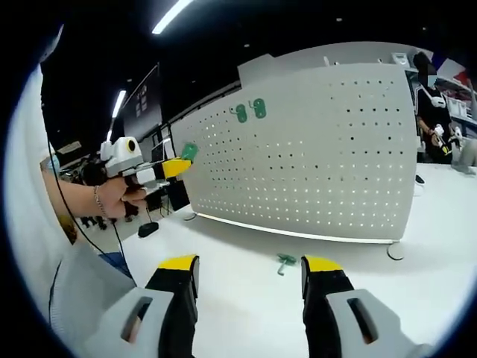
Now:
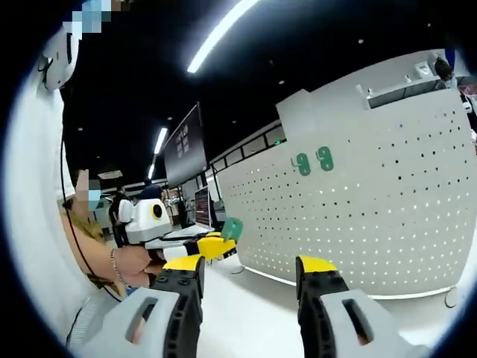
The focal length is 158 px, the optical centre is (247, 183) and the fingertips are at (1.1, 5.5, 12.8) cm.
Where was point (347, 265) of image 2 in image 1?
[293, 212]
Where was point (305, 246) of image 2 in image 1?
[253, 194]
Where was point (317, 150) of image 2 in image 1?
[253, 100]
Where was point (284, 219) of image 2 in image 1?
[231, 166]
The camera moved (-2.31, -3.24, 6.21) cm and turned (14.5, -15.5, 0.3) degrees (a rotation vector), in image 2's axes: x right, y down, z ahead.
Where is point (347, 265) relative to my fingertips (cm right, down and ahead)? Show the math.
Match in image 1: (293, 212)
Lens distortion: too large to triangulate
Depth ≈ 24.4 cm
Right of the camera ≈ 20.5 cm
Down from the camera ≈ 16.8 cm
Offset = (right, down, depth) - fingertips = (20.5, 16.8, 24.4) - (1.1, 5.5, 12.8) = (19.4, 11.3, 11.6) cm
Is that point where the fingertips would close? no
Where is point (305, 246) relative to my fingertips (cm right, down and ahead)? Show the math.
Match in image 1: (253, 194)
Lens distortion: too large to triangulate
Depth ≈ 32.4 cm
Right of the camera ≈ 13.1 cm
Down from the camera ≈ 14.4 cm
Offset = (right, down, depth) - fingertips = (13.1, 14.4, 32.4) - (1.1, 5.5, 12.8) = (12.0, 8.9, 19.6) cm
Is that point where the fingertips would close? no
